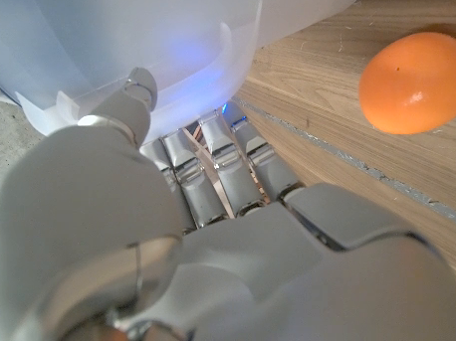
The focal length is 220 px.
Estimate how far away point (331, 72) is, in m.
0.297
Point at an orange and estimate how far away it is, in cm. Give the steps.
Pixel: (418, 83)
Edges: (397, 41), (439, 125)
Span in the image = sqrt((439 - 397)**2 + (125 - 41)**2) = 94 px
True span ~ 7.0 cm
Depth = focal length * true span / span in the image = 220 * 7.0 / 94 = 16.4 cm
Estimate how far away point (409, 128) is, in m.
0.185
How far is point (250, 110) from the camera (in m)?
0.567
